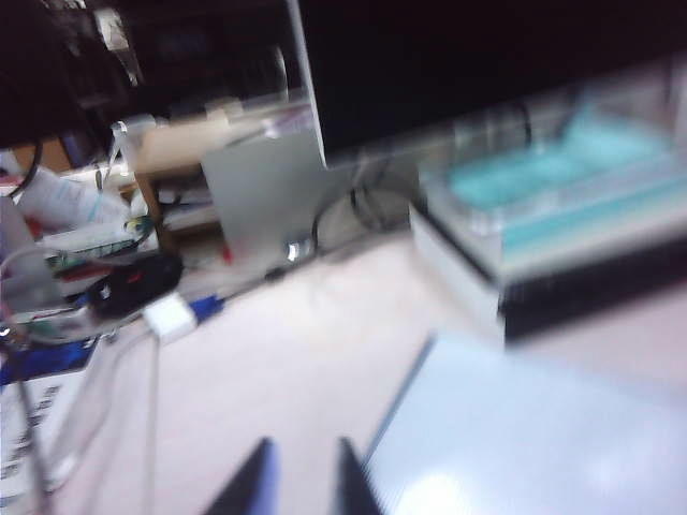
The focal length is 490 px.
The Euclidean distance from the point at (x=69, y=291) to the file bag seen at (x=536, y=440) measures 54.0 cm.
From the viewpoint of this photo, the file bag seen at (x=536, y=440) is 37.0 cm away.
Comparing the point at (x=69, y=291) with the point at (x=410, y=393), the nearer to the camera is the point at (x=410, y=393).
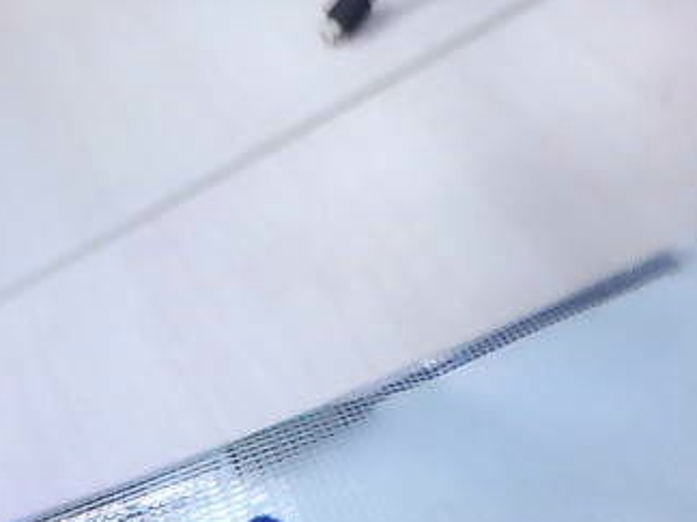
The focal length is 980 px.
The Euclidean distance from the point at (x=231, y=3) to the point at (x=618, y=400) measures 34.0 cm.
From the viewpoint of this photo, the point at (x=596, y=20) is 50.4 cm away.
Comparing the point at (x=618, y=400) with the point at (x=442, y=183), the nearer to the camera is the point at (x=618, y=400).
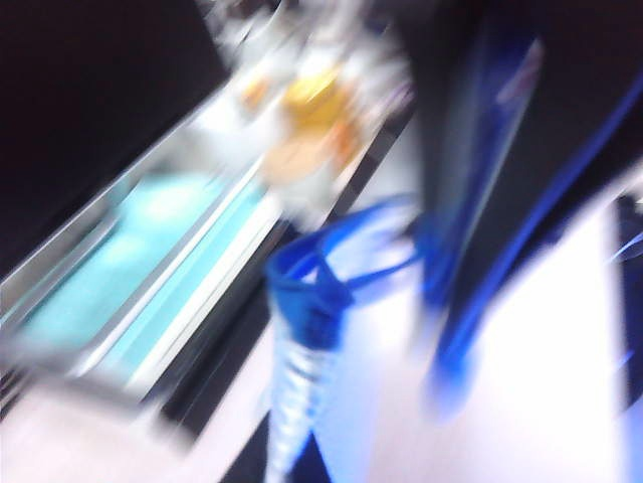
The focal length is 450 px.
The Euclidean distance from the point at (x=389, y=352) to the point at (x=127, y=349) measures 22.6 cm.
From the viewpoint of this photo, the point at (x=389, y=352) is 41.9 cm away.
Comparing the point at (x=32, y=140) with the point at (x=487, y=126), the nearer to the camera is the point at (x=487, y=126).
